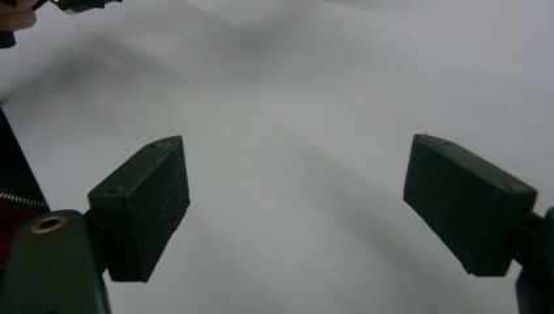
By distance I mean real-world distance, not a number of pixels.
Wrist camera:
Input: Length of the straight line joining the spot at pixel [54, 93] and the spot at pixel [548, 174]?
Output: 41.5 centimetres
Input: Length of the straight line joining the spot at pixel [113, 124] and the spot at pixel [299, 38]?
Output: 17.5 centimetres
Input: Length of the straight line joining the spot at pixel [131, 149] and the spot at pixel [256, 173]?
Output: 11.3 centimetres
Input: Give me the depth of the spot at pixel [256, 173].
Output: 17.5 centimetres
